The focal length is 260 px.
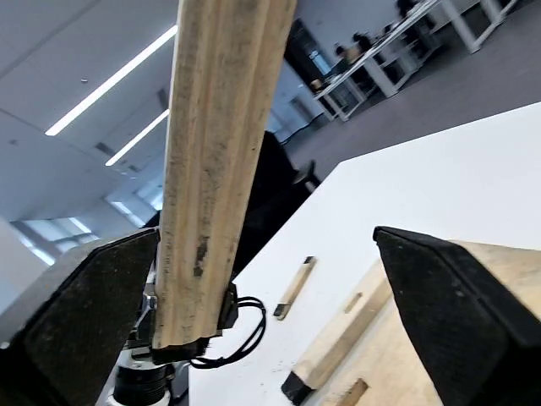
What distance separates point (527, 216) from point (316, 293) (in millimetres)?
270

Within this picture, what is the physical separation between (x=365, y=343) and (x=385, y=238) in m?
0.238

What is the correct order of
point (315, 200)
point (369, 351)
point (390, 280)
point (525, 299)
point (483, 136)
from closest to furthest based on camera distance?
point (390, 280) < point (525, 299) < point (369, 351) < point (483, 136) < point (315, 200)

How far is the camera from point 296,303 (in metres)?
0.434

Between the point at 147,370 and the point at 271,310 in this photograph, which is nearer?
the point at 147,370

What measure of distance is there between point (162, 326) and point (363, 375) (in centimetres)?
17.8

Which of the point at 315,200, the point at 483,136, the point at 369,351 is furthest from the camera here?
the point at 315,200

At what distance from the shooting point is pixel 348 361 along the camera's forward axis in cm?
27.9

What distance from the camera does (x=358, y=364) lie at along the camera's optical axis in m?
0.240

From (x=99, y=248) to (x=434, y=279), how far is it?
0.087 metres

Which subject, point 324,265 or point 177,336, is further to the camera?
point 324,265

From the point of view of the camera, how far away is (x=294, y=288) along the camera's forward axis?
0.446m

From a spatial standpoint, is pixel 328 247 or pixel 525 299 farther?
pixel 328 247

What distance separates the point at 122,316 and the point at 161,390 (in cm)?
31.6

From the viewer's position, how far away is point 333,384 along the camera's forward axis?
27.5 centimetres

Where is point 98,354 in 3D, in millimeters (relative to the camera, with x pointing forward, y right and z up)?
(66, -43, -35)

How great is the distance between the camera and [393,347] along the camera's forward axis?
227 millimetres

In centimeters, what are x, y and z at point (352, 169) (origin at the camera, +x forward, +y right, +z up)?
(69.9, 23.0, 13.6)

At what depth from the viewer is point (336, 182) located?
718 millimetres

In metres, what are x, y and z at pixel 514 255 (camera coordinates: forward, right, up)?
(0.207, 0.201, -0.029)

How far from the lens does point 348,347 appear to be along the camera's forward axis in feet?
0.933

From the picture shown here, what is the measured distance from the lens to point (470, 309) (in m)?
0.054

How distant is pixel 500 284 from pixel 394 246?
0.031 m
